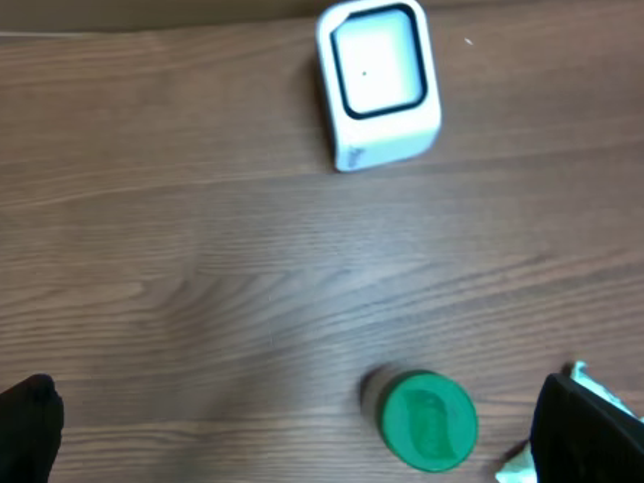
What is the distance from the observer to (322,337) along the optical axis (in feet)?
1.375

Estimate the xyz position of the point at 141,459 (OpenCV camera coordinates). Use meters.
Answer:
(-0.155, 0.187, 0.387)

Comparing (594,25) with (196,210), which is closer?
(196,210)

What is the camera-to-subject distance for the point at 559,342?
0.436 m

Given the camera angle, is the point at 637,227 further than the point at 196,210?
Yes

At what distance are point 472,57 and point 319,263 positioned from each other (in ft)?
0.840

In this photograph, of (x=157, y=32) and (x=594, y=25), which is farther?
(x=594, y=25)

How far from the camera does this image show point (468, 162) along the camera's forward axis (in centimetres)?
45.8

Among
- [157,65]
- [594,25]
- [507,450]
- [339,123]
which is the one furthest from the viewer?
[594,25]

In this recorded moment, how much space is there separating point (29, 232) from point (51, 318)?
0.279ft

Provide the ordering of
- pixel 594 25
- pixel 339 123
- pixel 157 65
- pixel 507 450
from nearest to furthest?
pixel 339 123
pixel 507 450
pixel 157 65
pixel 594 25

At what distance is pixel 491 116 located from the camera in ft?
1.537

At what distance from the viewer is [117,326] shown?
15.92 inches

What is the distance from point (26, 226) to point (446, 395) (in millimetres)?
389

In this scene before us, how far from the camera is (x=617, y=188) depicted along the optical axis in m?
0.466

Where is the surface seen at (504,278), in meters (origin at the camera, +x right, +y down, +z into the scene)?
(0.162, 0.033, 0.442)

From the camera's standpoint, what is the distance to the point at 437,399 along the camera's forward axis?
336mm

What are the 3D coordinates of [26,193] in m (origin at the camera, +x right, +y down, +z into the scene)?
(-0.281, -0.046, 0.417)

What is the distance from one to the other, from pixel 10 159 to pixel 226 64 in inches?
9.05

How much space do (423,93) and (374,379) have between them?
0.245 m

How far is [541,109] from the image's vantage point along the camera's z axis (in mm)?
474

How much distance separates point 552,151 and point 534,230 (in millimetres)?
80

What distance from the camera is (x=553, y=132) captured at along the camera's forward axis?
1.544 feet
